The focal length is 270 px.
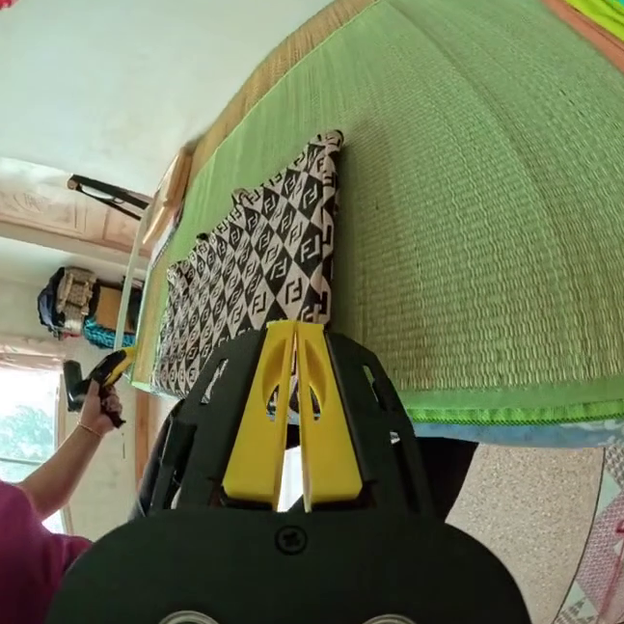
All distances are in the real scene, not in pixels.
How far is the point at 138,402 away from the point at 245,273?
12.721 feet

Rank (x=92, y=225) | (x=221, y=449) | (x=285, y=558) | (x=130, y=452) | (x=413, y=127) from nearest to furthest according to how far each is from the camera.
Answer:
(x=285, y=558), (x=221, y=449), (x=413, y=127), (x=92, y=225), (x=130, y=452)

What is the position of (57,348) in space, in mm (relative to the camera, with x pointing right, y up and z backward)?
(-3217, -401, -2466)

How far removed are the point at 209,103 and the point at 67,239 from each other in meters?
2.129

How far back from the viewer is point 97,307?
7.903ft

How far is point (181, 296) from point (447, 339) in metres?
0.684

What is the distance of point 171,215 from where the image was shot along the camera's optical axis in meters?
1.093

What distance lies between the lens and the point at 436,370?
0.219 meters

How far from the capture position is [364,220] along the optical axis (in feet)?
1.069

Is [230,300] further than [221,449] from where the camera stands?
Yes

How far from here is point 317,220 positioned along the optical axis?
0.323m

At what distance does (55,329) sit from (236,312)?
3174 millimetres

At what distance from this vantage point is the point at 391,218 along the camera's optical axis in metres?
0.295

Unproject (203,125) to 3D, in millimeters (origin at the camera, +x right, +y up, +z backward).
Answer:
(-504, 913, -1081)

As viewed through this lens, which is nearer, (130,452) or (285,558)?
(285,558)

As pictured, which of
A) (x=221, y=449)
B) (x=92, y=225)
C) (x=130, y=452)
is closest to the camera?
(x=221, y=449)

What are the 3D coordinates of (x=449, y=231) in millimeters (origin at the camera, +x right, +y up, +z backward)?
(133, 78, -239)

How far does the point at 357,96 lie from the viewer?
0.386m

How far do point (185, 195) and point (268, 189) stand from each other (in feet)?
2.838

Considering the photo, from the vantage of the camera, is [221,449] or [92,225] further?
[92,225]

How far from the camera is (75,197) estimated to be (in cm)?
144.2

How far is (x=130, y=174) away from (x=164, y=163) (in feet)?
0.825

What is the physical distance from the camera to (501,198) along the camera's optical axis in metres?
0.205
